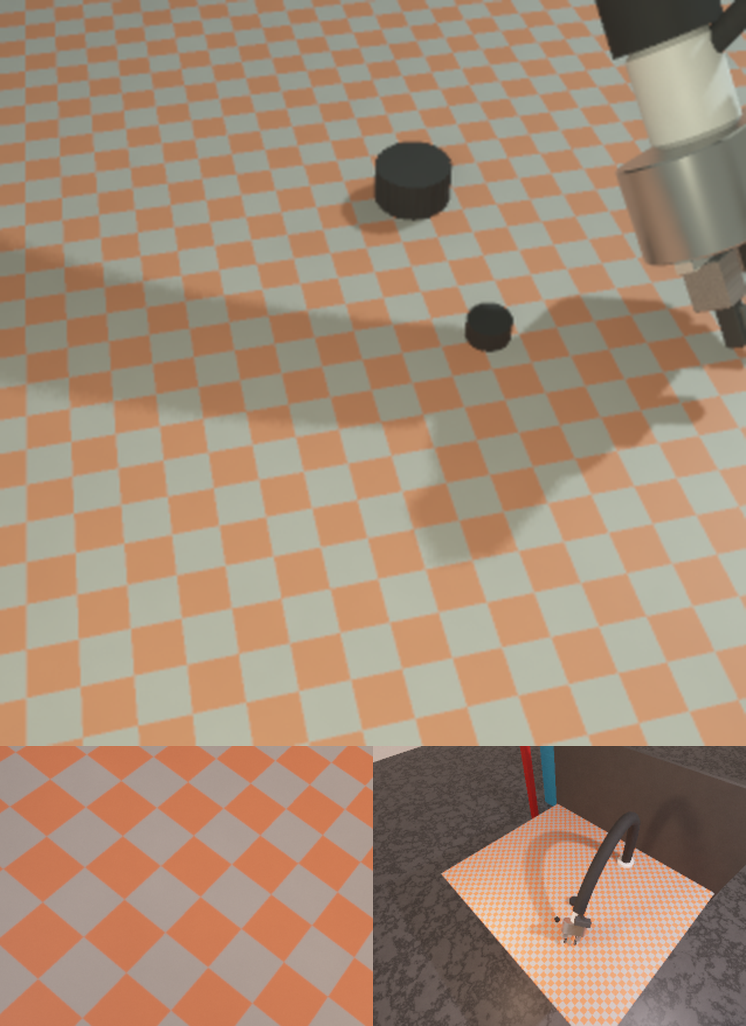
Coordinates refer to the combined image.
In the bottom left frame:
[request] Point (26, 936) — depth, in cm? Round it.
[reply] The z-distance from the camera to point (26, 936) is 19 centimeters.
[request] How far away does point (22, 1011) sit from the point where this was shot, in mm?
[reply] From the lens, point (22, 1011) is about 174 millimeters away.
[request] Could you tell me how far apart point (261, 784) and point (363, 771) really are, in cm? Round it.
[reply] The direct distance between point (261, 784) and point (363, 771) works out to 6 centimeters.
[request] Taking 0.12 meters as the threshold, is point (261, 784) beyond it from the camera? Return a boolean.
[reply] True
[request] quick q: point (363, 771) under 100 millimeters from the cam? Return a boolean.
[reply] False
